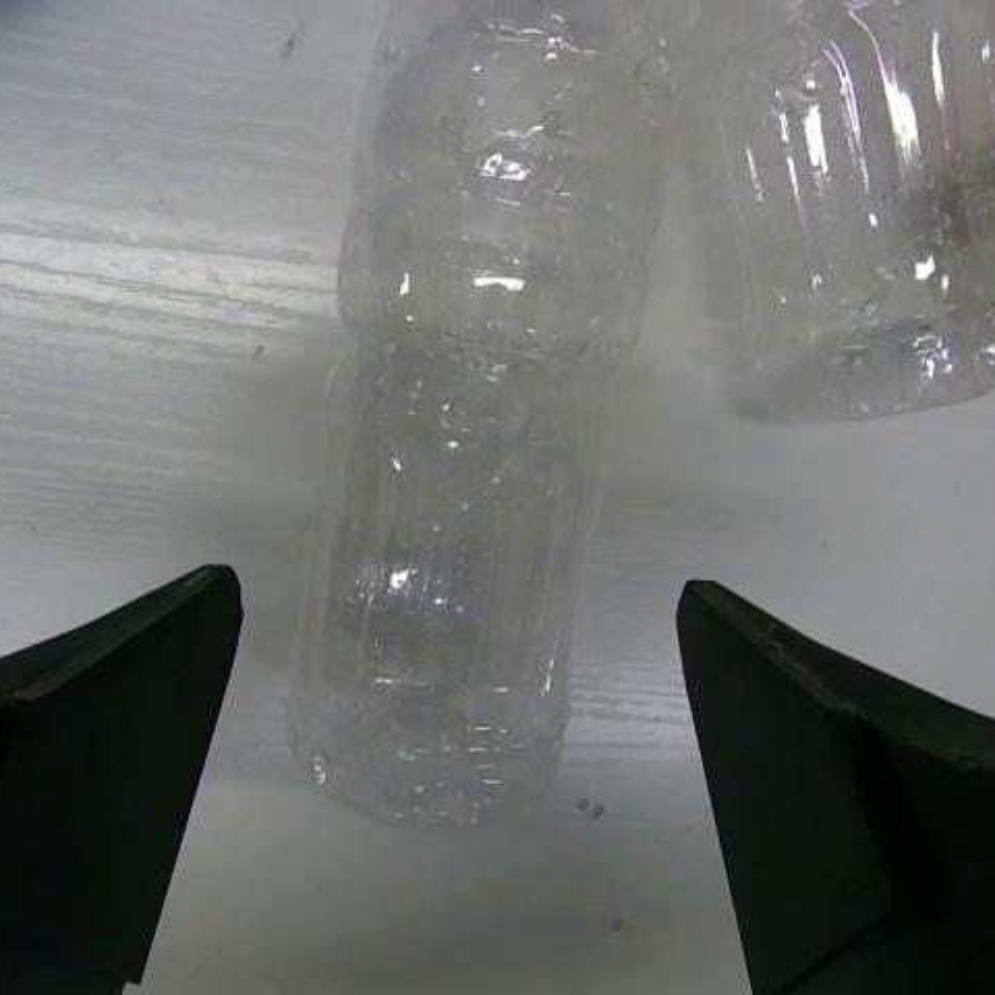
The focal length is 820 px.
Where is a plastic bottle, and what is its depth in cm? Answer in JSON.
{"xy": [508, 202], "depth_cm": 19.9}
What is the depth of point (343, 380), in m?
0.198
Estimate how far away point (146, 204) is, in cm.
18.3
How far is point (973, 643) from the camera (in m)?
0.248
